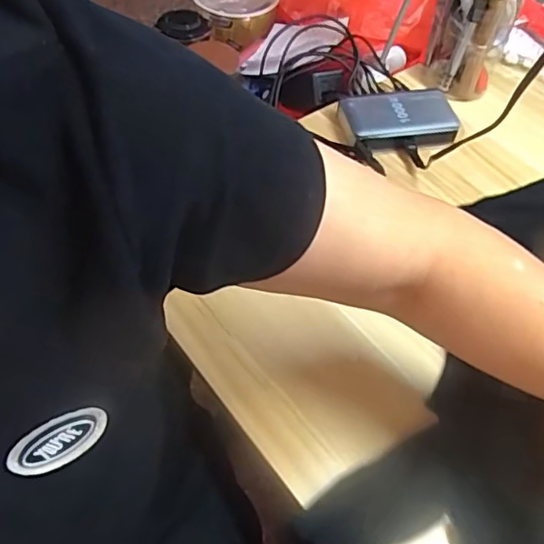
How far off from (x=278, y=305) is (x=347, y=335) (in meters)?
0.067

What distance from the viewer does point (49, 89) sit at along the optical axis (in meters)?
0.185

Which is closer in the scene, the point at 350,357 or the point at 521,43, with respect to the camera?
the point at 350,357

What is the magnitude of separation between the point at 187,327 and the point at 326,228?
0.238 metres

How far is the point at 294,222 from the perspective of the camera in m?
0.281

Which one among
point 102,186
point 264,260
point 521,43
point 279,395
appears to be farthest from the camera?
point 521,43

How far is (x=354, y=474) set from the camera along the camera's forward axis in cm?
44.1

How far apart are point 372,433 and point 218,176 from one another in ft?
0.976

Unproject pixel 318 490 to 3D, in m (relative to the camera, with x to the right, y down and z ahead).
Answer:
(0.035, 0.162, 0.434)

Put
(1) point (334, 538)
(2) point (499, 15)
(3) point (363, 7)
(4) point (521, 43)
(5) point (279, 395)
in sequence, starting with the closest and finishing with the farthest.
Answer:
(1) point (334, 538), (5) point (279, 395), (2) point (499, 15), (4) point (521, 43), (3) point (363, 7)

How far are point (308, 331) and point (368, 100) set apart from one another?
1.016 feet

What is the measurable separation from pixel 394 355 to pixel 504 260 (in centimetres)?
17.4

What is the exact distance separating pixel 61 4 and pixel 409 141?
516 millimetres

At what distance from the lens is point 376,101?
2.171 feet

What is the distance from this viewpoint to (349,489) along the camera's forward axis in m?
0.436

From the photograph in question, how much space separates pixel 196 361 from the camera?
19.32 inches

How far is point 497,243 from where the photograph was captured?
0.355 meters

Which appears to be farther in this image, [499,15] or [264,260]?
[499,15]

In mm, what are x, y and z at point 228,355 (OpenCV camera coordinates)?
(-37, 71, 492)

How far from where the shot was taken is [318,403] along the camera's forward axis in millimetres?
472

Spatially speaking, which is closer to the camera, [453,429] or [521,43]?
[453,429]

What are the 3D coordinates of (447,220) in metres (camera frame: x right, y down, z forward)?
(0.108, -0.032, 0.352)

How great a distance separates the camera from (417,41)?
0.918 m
